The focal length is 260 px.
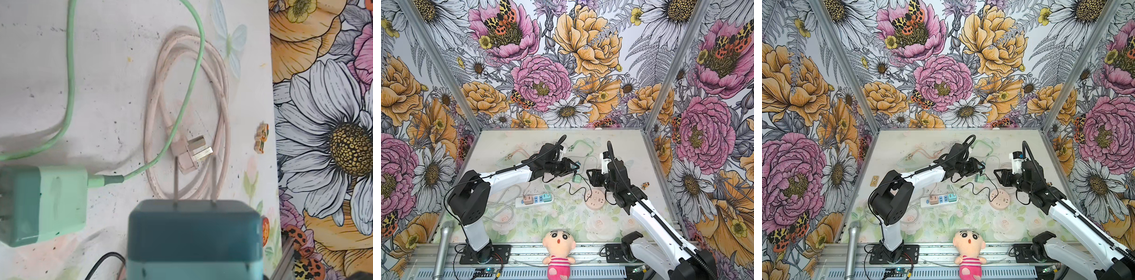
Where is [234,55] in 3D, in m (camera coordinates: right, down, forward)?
(0.071, -0.116, 0.390)

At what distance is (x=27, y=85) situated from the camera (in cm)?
17.4

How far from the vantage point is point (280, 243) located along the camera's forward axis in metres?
0.56

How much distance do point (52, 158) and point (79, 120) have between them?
0.106 ft

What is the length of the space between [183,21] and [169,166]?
0.15 metres

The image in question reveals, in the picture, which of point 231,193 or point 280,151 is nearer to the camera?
point 231,193

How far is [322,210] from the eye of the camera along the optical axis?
583 millimetres

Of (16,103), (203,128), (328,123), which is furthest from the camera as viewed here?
(328,123)

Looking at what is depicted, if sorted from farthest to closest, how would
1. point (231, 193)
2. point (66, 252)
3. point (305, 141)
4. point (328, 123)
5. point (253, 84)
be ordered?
point (305, 141), point (328, 123), point (253, 84), point (231, 193), point (66, 252)

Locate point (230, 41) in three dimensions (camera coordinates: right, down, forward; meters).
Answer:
(0.063, -0.133, 0.382)

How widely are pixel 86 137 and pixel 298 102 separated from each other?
0.49 m

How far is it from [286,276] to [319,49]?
0.47 meters

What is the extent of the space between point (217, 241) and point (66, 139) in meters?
0.15

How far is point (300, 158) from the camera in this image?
0.59 meters

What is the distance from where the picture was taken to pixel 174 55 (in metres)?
0.27

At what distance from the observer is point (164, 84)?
0.27 m

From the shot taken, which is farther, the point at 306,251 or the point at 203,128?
the point at 306,251

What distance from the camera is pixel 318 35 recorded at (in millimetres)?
521

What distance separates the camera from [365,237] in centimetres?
54.0

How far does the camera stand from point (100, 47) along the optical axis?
215 millimetres

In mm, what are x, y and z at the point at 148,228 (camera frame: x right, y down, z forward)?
(-11, 23, 75)

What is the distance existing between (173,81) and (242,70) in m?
0.17

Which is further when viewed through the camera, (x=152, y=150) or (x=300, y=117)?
(x=300, y=117)
